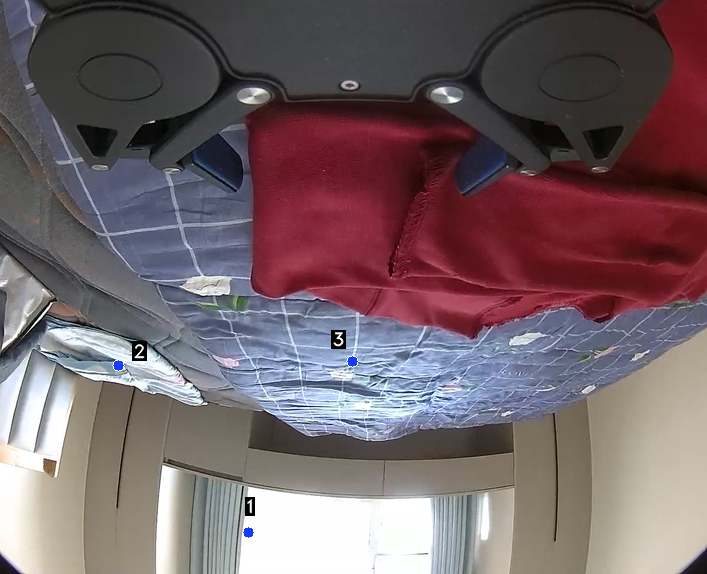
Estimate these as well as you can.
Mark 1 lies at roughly 152.3 centimeters from the camera.
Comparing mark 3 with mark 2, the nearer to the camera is mark 3.
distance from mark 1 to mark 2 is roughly 162.3 centimeters
